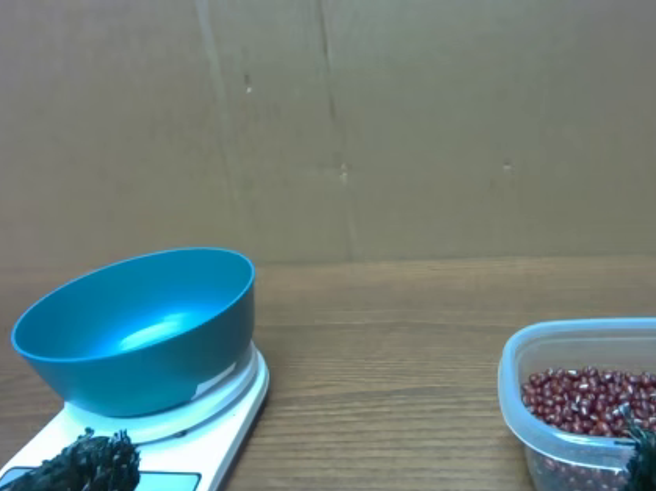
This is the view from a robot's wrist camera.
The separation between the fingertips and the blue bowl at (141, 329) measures 40.2 cm.
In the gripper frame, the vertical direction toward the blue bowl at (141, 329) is down.
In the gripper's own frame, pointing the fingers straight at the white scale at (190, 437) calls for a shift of 13.4 cm left and 16.9 cm down.
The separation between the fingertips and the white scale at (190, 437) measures 29.1 cm.
